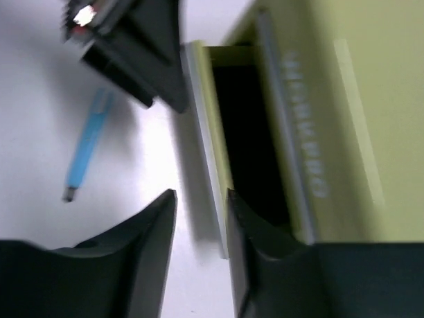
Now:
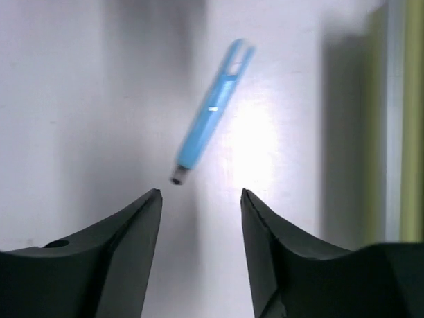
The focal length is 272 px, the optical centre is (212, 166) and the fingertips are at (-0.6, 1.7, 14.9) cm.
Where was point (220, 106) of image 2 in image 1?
[94, 136]
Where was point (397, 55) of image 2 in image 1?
[199, 101]
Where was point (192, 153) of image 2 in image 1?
[79, 175]
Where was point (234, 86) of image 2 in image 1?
[102, 123]
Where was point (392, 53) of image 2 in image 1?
[197, 102]
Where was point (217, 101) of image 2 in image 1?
[91, 133]
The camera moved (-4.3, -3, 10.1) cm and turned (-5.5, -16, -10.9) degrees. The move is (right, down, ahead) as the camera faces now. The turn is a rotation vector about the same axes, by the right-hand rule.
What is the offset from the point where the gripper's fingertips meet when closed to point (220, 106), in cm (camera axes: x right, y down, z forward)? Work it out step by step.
Same point in image 1: (94, 136)
Lens distortion: small
With the camera's turn undone = (94, 136) rotated by (5.5, 16, 10.9) degrees = (184, 99)
Parallax in x = 184 − 220 = -36 px
Pixels from centre = 184 − 212 = -28 px
Depth = (focal length × move right − pixels from centre × move ahead) ÷ parallax = (272 × (-4.3) − (-28) × 10.1) ÷ (-36) = (-1169.6 − (-282.8)) ÷ (-36) = -886.8 ÷ (-36) = 24.6 cm
Right of the camera = (x − centre x) × depth ÷ focal length = (220 − 212) × 24.6 ÷ 272 = 0.7 cm
Down from the camera = (y − centre y) × depth ÷ focal length = (106 − 166) × 24.6 ÷ 272 = -5.4 cm
From the fingertips = (right, down, depth) − fingertips = (0.7, -5.4, 24.6) − (-0.6, 1.7, 14.9) = (1.3, -7.1, 9.7) cm
Between the fingers? no
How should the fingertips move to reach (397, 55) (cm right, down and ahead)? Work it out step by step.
Same point in image 1: (199, 101)
Lens distortion: small
With the camera's turn undone = (199, 101) rotated by (5.5, 16, 10.9) degrees = (293, 76)
Parallax in x = 293 − 397 = -104 px
Pixels from centre = 293 − 212 = 81 px
Depth = (focal length × move right − pixels from centre × move ahead) ÷ parallax = (272 × (-4.3) − 81 × 10.1) ÷ (-104) = (-1169.6 − 818.1) ÷ (-104) = -1987.7 ÷ (-104) = 19.1 cm
Right of the camera ≈ 13.2 cm
Down from the camera ≈ -7.9 cm
From the fingertips = (right, down, depth) − fingertips = (13.2, -7.9, 19.1) − (-0.6, 1.7, 14.9) = (13.8, -9.6, 4.2) cm
Between the fingers? no
